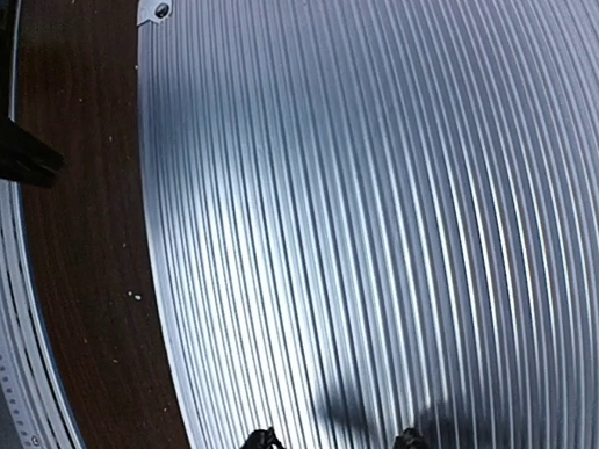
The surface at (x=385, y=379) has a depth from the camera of 9.4 centimetres.
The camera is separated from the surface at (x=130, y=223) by 21.8 centimetres.
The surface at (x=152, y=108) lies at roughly 13.1 centimetres from the camera.
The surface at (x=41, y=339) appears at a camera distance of 26.6 centimetres.
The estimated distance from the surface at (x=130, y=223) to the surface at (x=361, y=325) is 16.9 centimetres.
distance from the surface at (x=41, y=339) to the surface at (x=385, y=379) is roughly 29.5 centimetres
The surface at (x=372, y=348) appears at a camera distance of 9.6 centimetres.
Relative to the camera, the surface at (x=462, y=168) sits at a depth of 8.8 centimetres.
